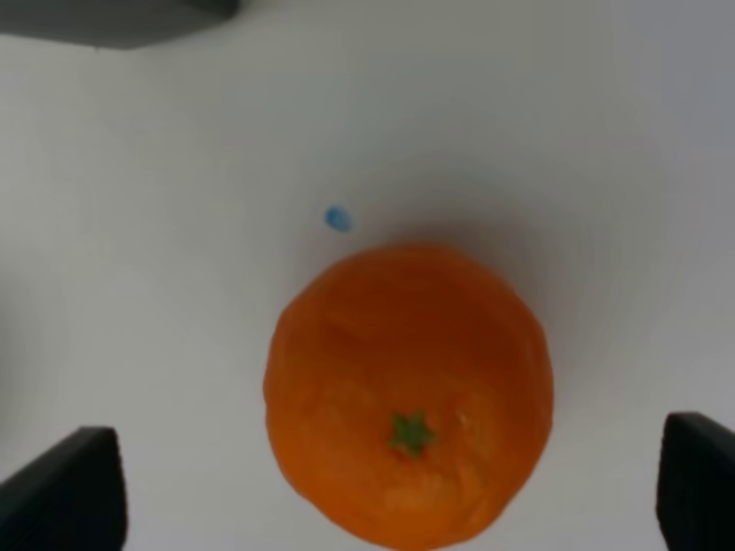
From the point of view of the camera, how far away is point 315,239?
0.669 ft

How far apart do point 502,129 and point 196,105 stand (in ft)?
0.282

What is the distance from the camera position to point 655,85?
0.189m

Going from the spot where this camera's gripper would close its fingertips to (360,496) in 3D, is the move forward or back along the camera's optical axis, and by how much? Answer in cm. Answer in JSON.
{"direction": "forward", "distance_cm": 3.5}

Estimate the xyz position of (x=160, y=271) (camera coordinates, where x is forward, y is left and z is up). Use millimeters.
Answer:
(209, 62, 3)

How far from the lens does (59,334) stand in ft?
0.708

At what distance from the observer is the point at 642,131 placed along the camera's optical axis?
19.2cm

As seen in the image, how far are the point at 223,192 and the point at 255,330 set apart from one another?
43 millimetres

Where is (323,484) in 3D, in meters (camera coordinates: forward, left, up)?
(0.159, 0.010, -0.047)

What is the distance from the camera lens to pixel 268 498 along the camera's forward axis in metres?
0.225

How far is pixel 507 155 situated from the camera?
0.195 m

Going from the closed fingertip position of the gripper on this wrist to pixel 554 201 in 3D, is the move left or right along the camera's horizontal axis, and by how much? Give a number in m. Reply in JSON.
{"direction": "right", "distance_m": 0.048}

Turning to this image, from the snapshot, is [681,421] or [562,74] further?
[562,74]

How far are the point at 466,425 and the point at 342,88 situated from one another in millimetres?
99

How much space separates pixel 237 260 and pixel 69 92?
6.6cm

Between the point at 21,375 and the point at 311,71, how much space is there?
0.131 metres

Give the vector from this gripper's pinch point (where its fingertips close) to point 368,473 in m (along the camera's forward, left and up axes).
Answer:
(0.034, 0.005, -0.012)

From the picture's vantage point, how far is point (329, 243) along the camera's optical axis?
204mm

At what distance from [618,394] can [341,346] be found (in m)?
0.096

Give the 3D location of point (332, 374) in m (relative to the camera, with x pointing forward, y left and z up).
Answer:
(0.159, 0.008, -0.021)

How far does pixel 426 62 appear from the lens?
191mm

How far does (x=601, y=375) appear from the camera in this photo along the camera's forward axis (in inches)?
8.22

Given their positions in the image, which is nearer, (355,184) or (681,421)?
(681,421)

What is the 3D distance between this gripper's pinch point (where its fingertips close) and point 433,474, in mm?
35

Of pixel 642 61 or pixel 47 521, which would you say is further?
pixel 642 61
